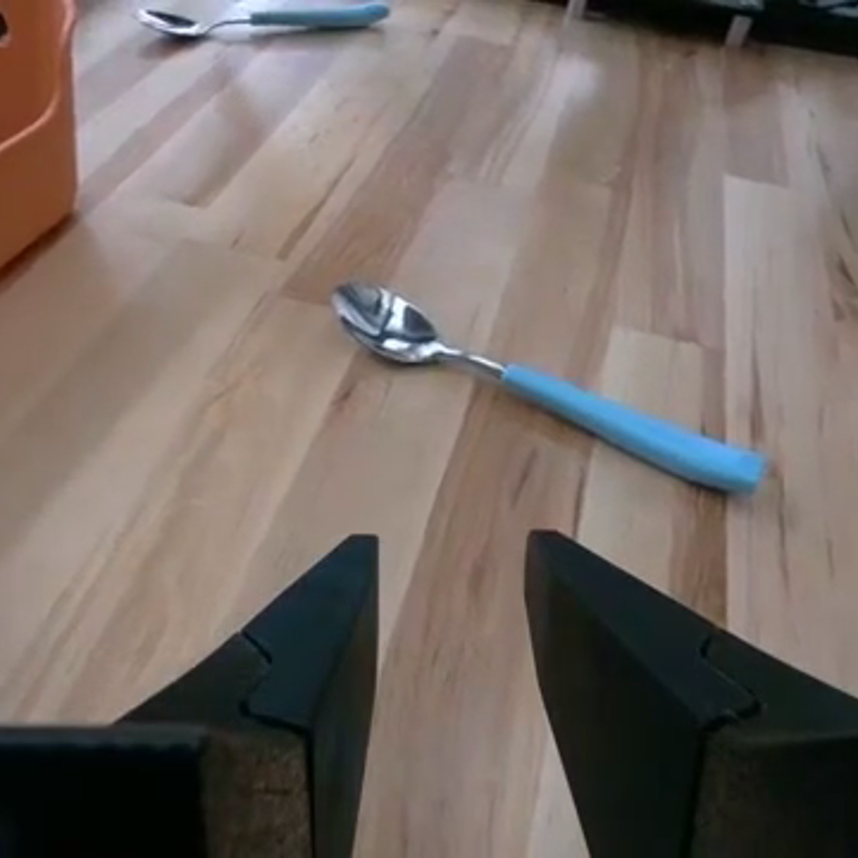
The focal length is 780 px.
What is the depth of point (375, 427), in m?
0.254
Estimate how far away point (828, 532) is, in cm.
23.7
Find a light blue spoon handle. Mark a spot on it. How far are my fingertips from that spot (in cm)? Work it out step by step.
Where the fingertips would meet: at (463, 571), depth ~ 11.0 cm
Light blue spoon handle: at (711, 463), depth ~ 24.0 cm
Forward = object depth - fingertip depth = 24.0 - 11.0 = 13.0 cm
Right of the fingertips ~ 9.0 cm
Down from the fingertips ~ -1.0 cm
Total distance = sqrt(forward**2 + right**2 + down**2) = sqrt(13.0**2 + 9.0**2 + (-1.0)**2) = 15.8 cm
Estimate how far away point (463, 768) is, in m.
0.182
